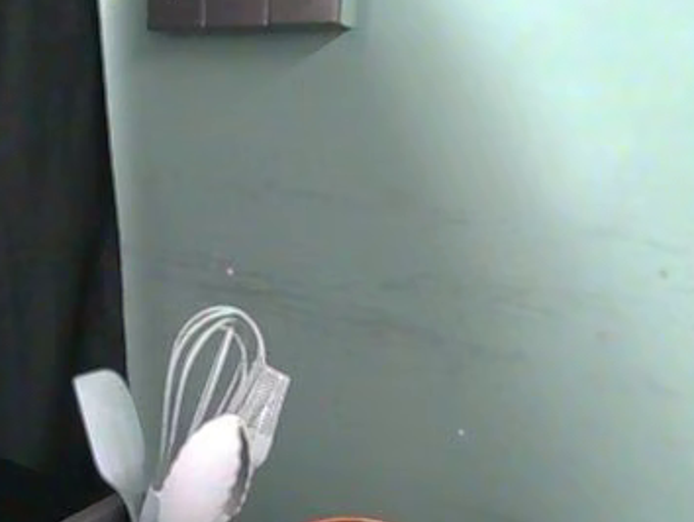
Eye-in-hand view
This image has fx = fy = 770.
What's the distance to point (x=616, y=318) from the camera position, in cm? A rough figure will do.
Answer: 78 cm
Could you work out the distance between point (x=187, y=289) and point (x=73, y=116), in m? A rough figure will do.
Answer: 0.26 m
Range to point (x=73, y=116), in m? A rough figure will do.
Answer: 0.94 m
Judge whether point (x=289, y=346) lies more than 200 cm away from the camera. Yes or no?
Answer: No
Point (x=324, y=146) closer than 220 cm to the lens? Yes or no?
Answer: Yes
